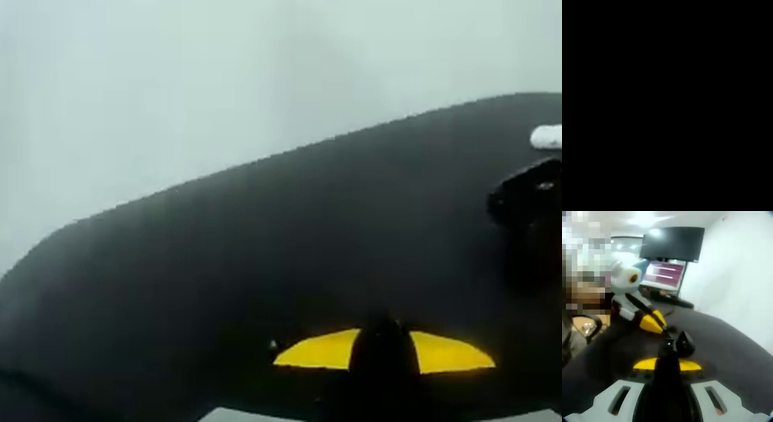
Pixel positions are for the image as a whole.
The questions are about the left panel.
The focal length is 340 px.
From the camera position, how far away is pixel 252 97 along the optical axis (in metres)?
0.648

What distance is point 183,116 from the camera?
25.42 inches

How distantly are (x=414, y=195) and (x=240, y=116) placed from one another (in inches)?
18.10

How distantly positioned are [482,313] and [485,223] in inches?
3.58

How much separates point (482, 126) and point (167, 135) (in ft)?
1.891

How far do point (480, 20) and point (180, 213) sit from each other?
757mm

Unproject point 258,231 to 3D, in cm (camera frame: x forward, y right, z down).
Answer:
(31.5, -2.1, 1.8)

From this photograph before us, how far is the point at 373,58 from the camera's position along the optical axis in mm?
637

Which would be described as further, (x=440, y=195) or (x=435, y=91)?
(x=435, y=91)

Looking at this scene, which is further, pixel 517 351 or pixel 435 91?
pixel 435 91

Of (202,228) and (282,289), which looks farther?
(202,228)

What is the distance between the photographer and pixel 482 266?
6.33 inches

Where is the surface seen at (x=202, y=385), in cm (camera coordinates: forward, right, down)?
(14.7, -4.3, 8.2)

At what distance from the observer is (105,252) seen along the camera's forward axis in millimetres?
400

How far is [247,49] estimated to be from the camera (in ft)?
2.012

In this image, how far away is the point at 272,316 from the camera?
185mm

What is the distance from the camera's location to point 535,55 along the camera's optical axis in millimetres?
567

